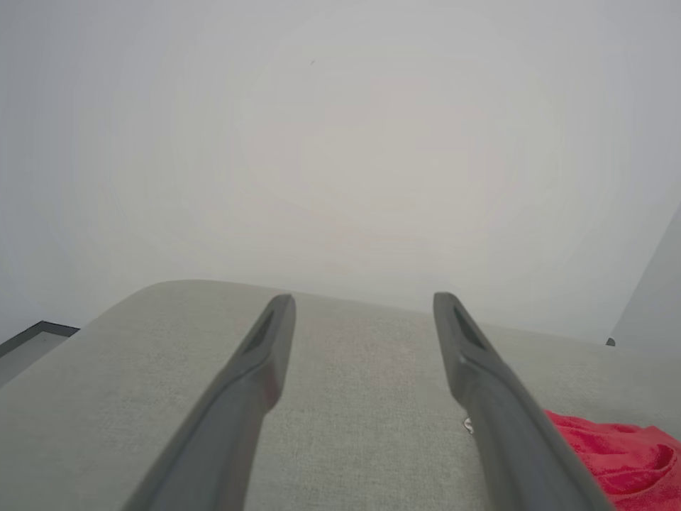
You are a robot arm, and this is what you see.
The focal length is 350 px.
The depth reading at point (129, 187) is 77.4 cm.
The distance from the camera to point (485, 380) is 7.2 cm.
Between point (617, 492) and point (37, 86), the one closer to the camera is point (617, 492).
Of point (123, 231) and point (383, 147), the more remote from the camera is point (123, 231).
